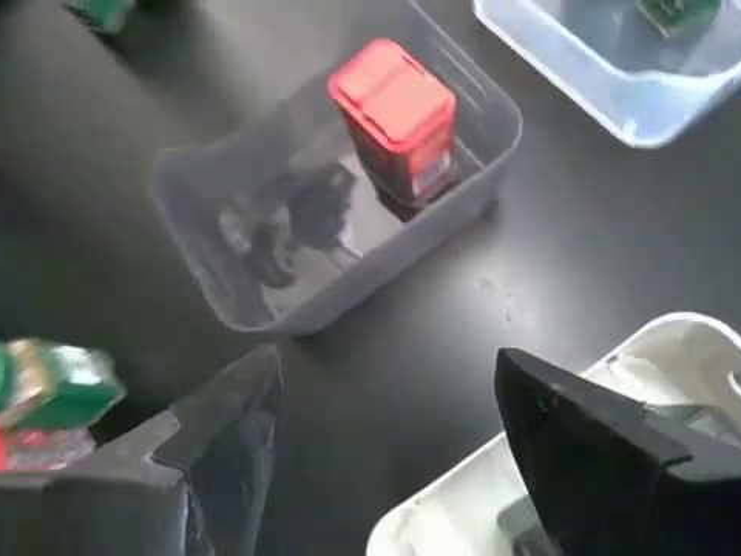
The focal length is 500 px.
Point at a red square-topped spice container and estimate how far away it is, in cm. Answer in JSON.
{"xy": [394, 101], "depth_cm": 29.7}
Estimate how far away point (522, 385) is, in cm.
9.2
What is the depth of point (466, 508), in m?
0.307
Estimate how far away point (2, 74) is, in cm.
52.5
